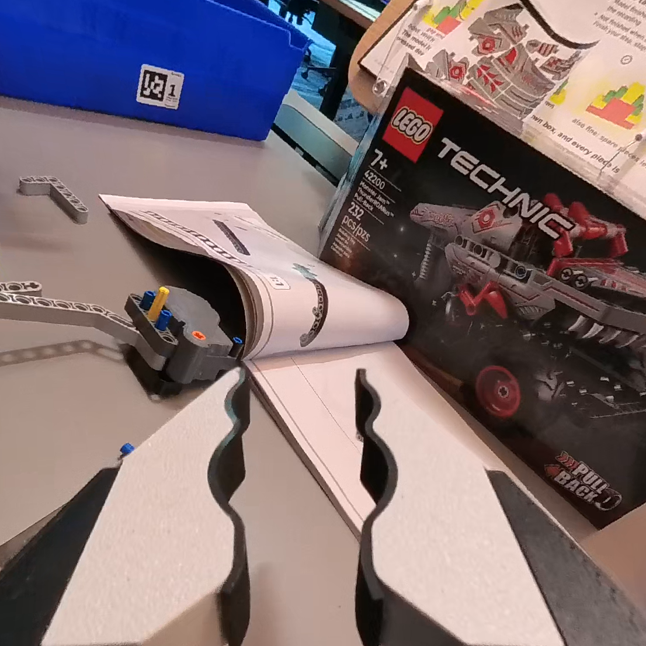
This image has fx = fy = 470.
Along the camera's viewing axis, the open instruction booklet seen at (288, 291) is 10 inches out.
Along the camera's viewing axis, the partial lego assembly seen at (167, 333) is 8 inches out.
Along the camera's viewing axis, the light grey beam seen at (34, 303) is 8 inches out.
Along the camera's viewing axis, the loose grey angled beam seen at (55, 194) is 12 inches out.
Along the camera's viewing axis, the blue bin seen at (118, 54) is 16 inches out.
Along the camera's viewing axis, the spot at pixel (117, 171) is 15 inches out.
